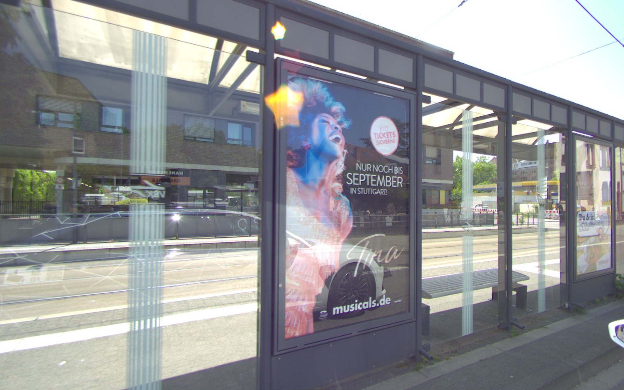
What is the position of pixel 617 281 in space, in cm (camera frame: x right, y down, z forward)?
(440, 118, 464)

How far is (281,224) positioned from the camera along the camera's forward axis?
2115mm

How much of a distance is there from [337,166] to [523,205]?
57.1 metres

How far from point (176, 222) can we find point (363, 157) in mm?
11229

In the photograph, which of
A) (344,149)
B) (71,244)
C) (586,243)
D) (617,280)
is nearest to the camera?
(344,149)

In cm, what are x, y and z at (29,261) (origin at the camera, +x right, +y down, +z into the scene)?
(-737, 159, 829)

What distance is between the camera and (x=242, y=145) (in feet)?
76.0

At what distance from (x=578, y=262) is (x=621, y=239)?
1.71 metres

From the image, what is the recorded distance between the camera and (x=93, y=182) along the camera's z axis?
1260 inches

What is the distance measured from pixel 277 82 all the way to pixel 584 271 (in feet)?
15.9

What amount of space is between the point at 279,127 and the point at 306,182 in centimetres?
40

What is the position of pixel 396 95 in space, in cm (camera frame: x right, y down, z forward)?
(67, -80, 260)

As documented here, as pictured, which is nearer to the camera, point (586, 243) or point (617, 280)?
point (586, 243)

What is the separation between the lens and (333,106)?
7.64ft

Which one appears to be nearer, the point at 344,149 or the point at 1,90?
the point at 344,149

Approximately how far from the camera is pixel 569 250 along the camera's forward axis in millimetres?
4092

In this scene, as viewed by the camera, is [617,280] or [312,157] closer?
[312,157]

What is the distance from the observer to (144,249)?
9.56 meters

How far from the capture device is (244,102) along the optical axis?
3853mm

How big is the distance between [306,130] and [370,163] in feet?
1.91

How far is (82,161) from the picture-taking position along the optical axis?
18.9 m

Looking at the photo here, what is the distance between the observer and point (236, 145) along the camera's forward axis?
23.0m

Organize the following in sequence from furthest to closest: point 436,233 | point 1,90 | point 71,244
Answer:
1. point 1,90
2. point 436,233
3. point 71,244
